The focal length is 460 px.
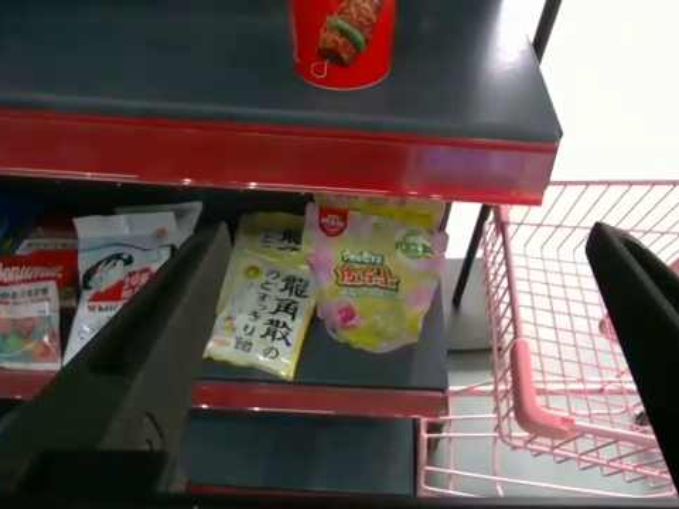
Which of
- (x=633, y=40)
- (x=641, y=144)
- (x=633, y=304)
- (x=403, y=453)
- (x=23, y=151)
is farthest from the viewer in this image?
(x=633, y=40)

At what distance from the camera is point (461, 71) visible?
322mm

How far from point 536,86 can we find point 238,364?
49.2 cm

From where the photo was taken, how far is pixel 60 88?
298mm

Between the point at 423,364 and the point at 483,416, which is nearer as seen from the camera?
the point at 423,364

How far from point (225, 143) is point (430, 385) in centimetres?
45.5

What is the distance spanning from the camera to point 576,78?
6.760 ft

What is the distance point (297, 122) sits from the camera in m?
0.282

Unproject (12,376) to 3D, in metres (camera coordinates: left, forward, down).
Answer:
(0.437, 0.644, 0.164)

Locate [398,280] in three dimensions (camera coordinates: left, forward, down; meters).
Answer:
(-0.071, 0.551, 0.032)

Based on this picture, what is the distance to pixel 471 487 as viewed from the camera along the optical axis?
0.978 m

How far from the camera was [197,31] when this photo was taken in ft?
1.161

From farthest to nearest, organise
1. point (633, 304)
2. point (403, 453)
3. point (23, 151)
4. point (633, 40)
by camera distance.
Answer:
point (633, 40)
point (403, 453)
point (23, 151)
point (633, 304)

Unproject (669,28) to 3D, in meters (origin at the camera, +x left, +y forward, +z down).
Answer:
(-1.761, 2.332, -1.205)

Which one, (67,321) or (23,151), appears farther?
(67,321)

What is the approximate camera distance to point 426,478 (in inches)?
37.53

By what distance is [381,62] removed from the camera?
0.963 ft

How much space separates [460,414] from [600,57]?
2.005 m

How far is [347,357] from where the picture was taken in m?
0.641

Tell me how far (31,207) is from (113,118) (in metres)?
0.622

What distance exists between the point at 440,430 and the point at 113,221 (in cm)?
77.8

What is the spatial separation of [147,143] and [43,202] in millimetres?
635

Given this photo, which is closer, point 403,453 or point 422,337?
point 422,337
